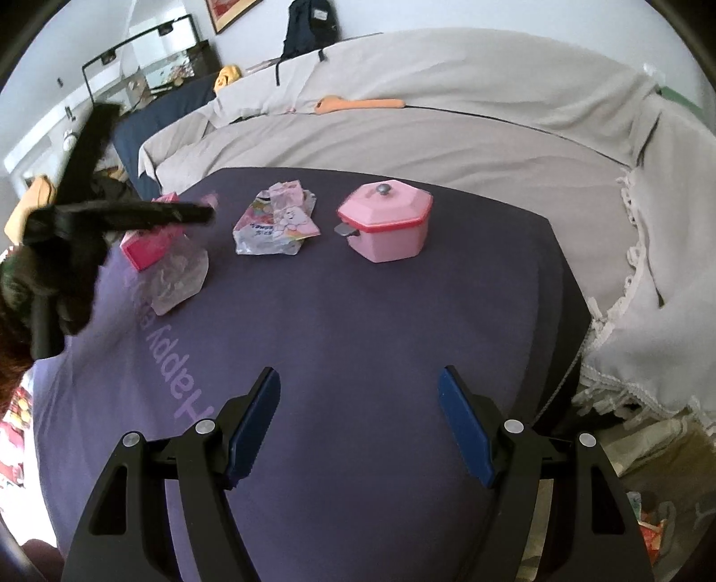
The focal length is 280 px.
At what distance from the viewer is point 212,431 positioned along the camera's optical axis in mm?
68

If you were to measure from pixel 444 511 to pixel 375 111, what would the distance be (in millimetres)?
835

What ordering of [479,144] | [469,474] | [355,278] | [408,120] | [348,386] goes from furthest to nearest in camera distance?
1. [408,120]
2. [479,144]
3. [355,278]
4. [348,386]
5. [469,474]

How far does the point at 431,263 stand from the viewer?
19.0 cm

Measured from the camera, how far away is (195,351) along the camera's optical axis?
6.66 inches

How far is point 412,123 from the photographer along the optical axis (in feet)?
1.724

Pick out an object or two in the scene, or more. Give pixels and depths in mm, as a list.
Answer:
- purple tablecloth [358, 336]: 159 mm

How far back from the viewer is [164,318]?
0.650ft

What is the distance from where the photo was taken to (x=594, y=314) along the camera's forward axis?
188mm

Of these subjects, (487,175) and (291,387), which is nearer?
(291,387)

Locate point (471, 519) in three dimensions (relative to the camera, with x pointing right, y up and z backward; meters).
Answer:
(0.051, -0.098, -0.088)

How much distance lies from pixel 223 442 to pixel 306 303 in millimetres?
122

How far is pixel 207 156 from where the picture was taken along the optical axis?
82.1 centimetres

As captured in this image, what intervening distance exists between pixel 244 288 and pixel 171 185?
1292 mm

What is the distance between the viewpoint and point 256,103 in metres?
1.165

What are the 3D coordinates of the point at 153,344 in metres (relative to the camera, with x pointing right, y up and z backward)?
(-0.169, -0.036, -0.180)

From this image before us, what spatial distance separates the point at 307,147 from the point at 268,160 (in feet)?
0.293

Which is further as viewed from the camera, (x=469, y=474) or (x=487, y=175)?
(x=487, y=175)
